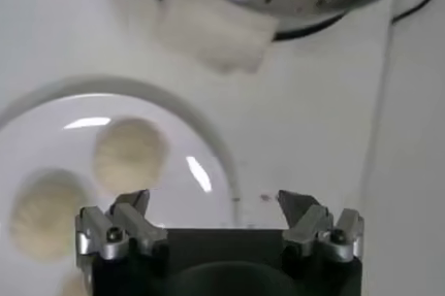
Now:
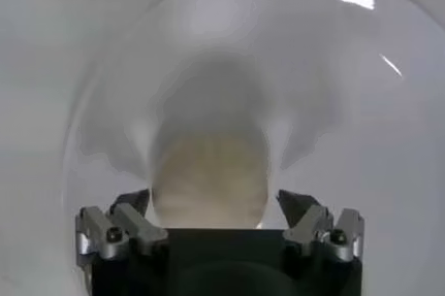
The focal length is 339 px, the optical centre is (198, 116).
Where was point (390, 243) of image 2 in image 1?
hidden
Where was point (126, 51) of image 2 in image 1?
[25, 124]
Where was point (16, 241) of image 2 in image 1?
out of view
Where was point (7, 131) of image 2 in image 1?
out of view
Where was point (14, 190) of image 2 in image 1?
out of view
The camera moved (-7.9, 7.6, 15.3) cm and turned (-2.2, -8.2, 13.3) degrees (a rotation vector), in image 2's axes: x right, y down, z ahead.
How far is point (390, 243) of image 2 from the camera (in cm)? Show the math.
In image 1: hidden, so can't triangulate
Depth by eye ~ 26.2 cm
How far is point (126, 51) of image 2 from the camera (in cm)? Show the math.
In image 1: (25, 124)
Lens distortion: small
With the camera's turn undone = (25, 124) rotated by (2.2, 8.2, -13.3) degrees = (87, 143)
Disparity in y = 143 - 51 = 92 px
Pixels from centre = 143 - 116 = 27 px
Depth = (focal length * move down - pixels from centre * move ahead) / disparity = (339 * 7.6 - 27 * 15.3) / 92 = (2576.4 - 413.1) / 92 = 2163.3 / 92 = 23.5 cm
